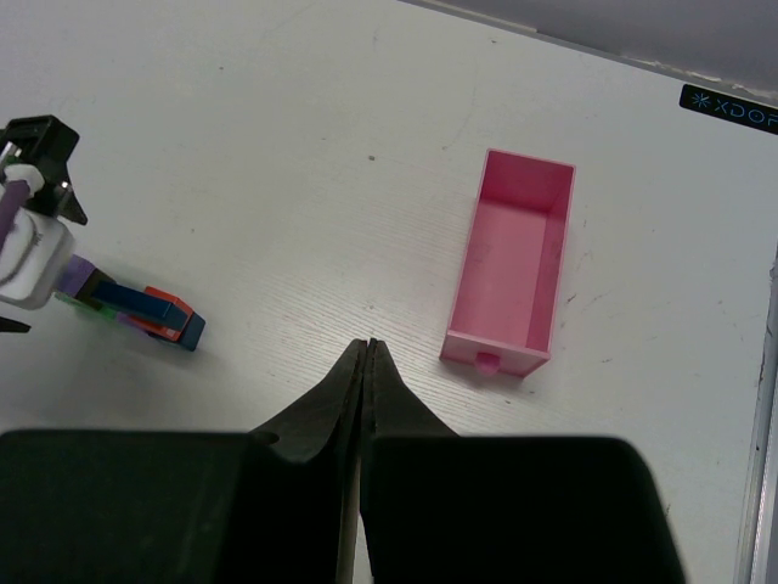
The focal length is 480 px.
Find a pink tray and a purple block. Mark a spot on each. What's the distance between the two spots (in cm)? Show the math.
Pink tray: at (501, 325), depth ≈ 41.2 cm
Purple block: at (79, 268), depth ≈ 36.8 cm
Offset in the image plane ≈ 34.2 cm
Depth offset = 41.2 - 36.8 = 4.4 cm
Total distance = √(offset in the image plane² + depth offset²) = √(34.2² + 4.4²) = 34.5 cm
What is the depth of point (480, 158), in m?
0.475
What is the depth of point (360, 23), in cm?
54.3
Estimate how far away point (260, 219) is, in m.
0.456
